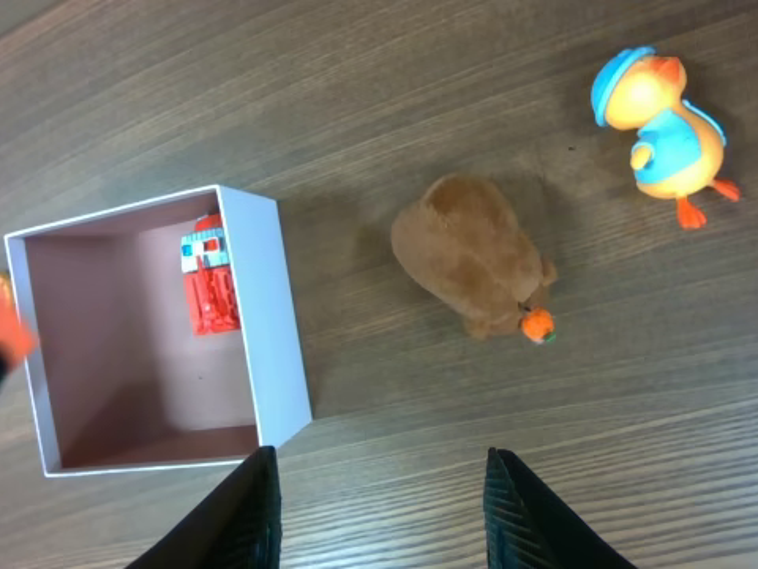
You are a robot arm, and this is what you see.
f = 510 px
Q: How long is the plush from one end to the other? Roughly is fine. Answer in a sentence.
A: The real-world length of the plush comes to approximately 127 millimetres.
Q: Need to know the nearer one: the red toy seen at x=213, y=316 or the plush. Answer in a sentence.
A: From the camera's viewpoint, the closer of the red toy seen at x=213, y=316 and the plush is the plush.
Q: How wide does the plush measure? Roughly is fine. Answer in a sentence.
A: The true width of the plush is 67 millimetres.
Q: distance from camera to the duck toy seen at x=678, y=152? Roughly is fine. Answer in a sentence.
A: The distance between the lens and the duck toy seen at x=678, y=152 is 317 millimetres.
